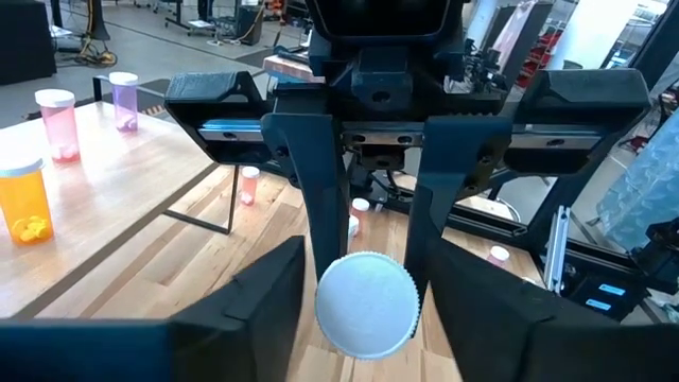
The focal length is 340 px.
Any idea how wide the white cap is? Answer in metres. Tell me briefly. Measured across, the white cap comes to 0.028 m.
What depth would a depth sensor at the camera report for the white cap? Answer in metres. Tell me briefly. From the lens, the white cap is about 0.089 m away.
